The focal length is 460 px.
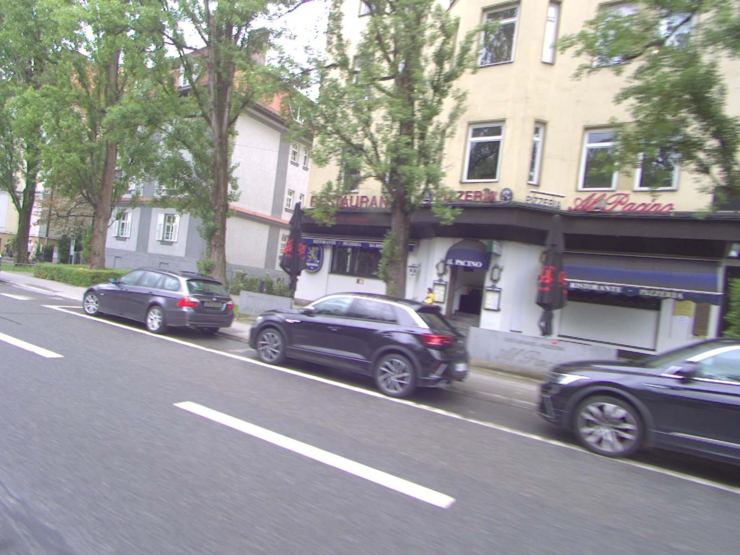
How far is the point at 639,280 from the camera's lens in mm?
14114

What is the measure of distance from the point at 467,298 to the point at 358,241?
18.5 ft

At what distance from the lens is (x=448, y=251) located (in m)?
17.4

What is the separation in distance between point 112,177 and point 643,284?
2249 centimetres

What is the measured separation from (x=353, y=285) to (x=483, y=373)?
40.3 ft

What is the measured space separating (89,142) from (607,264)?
864 inches

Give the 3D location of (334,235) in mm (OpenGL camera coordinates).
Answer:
(-1760, 1964, -22376)

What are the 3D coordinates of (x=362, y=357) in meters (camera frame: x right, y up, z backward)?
(-0.13, -1.26, -7.42)

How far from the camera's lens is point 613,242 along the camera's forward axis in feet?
52.6

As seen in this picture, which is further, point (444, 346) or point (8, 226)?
point (8, 226)

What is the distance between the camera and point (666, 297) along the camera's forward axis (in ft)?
43.9

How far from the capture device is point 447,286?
1780 cm

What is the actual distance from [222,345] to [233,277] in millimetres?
17042

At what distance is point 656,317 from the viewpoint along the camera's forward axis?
51.2ft

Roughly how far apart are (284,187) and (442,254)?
1859cm

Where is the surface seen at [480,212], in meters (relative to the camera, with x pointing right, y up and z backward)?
(3.84, 2.18, -16.20)

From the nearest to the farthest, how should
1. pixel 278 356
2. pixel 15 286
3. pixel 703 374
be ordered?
pixel 703 374
pixel 278 356
pixel 15 286

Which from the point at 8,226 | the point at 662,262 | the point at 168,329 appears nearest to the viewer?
the point at 168,329

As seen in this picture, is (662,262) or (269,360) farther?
(662,262)

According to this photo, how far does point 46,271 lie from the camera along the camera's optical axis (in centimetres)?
2066

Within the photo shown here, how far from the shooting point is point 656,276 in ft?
46.7

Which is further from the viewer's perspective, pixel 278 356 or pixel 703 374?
pixel 278 356

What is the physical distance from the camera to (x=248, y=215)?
30439 mm
